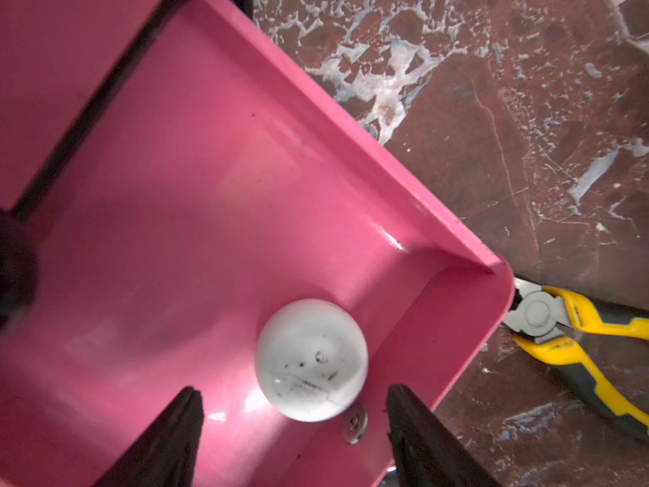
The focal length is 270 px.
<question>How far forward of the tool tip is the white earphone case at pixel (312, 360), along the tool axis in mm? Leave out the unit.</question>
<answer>17</answer>
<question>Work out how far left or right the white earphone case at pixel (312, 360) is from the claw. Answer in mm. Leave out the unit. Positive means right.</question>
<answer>+7</answer>
